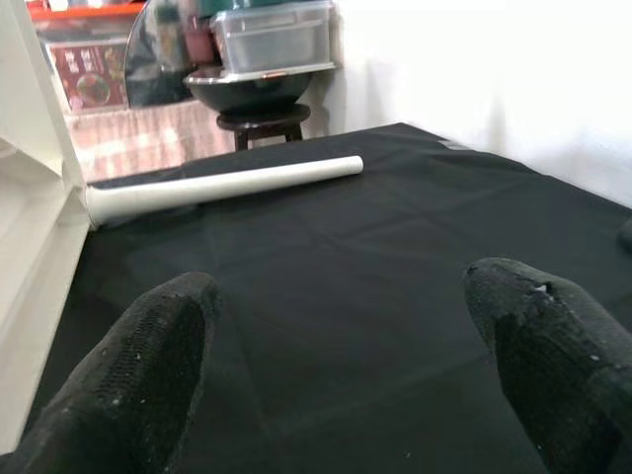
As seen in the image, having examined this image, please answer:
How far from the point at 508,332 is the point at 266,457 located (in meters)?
0.213

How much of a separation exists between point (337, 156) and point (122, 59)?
904mm

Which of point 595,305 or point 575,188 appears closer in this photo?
point 595,305

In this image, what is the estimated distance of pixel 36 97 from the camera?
39.8 centimetres

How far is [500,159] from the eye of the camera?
631 mm

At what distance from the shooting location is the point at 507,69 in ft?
1.952

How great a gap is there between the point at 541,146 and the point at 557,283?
582mm

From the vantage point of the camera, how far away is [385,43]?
0.862 meters

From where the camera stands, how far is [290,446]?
249 mm

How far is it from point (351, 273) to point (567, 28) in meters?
0.409

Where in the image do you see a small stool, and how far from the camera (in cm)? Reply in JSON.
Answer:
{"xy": [262, 121], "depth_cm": 110.5}

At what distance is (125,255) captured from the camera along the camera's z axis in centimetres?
46.0

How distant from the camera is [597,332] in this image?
0.063m

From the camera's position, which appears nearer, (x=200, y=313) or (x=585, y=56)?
(x=200, y=313)

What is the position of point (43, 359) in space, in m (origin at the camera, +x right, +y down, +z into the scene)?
(-0.208, 0.093, 0.302)

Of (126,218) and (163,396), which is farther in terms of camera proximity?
(126,218)

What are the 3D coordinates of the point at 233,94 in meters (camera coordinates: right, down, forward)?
(-0.228, -0.365, 1.044)

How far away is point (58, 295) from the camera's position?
353mm
